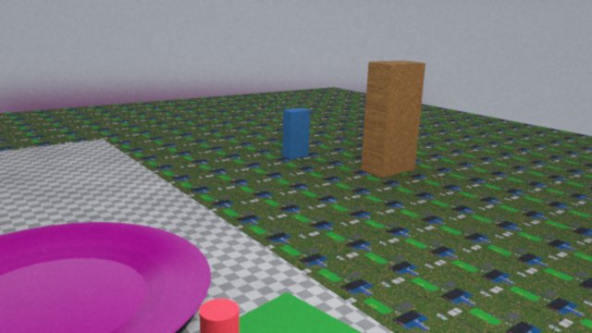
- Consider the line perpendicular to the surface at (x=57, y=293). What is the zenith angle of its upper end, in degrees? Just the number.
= 0
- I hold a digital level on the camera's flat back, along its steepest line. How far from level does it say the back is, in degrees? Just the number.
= 73
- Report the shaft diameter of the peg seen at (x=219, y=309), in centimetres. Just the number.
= 2
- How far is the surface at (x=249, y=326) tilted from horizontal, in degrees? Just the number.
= 0
